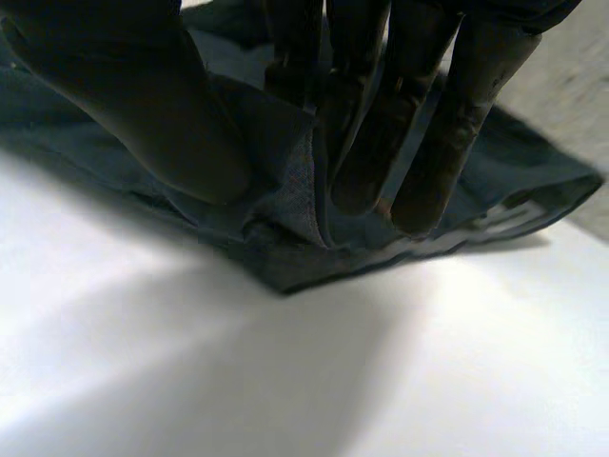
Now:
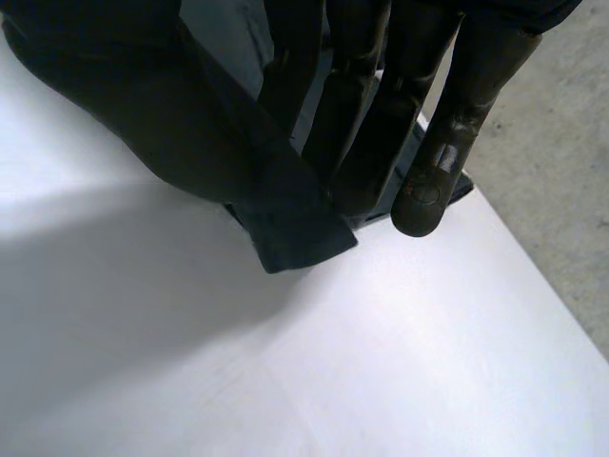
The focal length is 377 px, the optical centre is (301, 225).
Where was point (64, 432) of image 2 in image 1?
out of view
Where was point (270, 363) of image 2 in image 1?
out of view
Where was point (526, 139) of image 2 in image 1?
out of view
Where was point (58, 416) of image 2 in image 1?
out of view
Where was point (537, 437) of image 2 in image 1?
out of view
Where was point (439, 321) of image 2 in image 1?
out of view
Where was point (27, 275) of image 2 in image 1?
out of view
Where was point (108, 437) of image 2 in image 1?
out of view
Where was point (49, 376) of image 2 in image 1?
out of view
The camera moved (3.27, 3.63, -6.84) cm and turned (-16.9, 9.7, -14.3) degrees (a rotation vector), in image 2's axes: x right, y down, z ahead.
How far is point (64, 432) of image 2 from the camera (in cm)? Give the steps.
Same point in image 1: out of view, so can't triangulate
Estimated depth ≈ 11.3 cm
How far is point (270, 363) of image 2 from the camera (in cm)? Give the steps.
Same point in image 1: out of view, so can't triangulate
Estimated depth ≈ 17.3 cm
